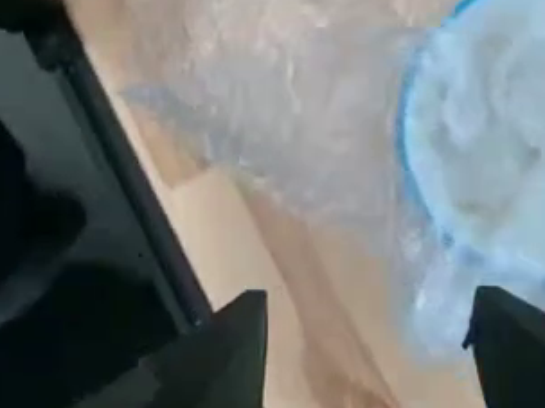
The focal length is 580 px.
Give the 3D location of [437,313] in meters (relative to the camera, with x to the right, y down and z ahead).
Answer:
(0.075, 0.049, 0.258)

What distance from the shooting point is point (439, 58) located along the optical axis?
265 mm

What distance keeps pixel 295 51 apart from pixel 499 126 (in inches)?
4.02

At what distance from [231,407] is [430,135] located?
0.690ft

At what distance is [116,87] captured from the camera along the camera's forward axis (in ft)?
0.992

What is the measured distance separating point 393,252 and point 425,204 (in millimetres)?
27

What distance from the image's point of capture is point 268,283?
0.923ft

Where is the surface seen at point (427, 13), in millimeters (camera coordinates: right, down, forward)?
(72, -88, 267)

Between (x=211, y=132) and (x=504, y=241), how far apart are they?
0.148 metres

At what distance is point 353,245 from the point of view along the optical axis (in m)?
0.270

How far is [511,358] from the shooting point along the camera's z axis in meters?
0.087

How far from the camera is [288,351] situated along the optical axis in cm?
27.6

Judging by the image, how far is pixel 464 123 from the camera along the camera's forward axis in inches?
10.23

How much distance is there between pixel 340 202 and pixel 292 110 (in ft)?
0.165

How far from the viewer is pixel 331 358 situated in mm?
270

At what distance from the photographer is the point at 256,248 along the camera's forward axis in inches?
11.17

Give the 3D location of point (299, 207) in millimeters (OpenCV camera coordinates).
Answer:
(13, 2, 278)

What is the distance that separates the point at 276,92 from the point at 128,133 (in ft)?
0.256
